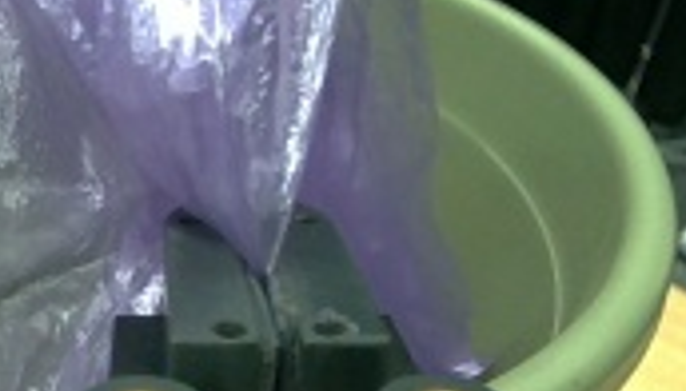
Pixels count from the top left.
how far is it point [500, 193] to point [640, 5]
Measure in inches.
The Euclidean distance from point [500, 193] to point [640, 5] measures 80.1in.
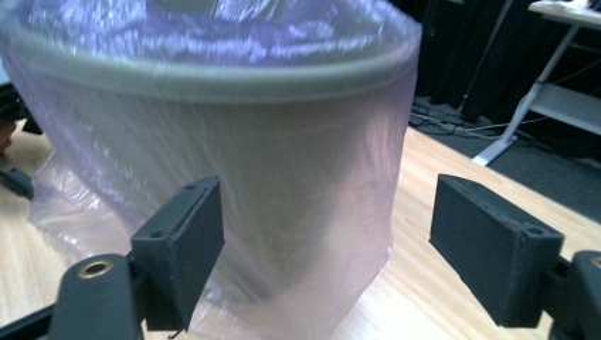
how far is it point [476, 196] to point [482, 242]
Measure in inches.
The Euclidean distance from point [476, 196] to point [482, 242] measures 0.5in.
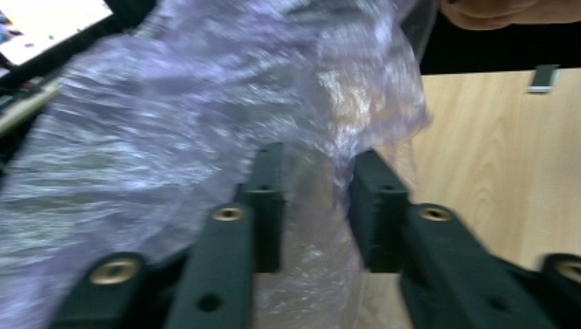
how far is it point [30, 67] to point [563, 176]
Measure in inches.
The Euclidean distance from point [30, 67] to point [563, 176] measures 81.8in.
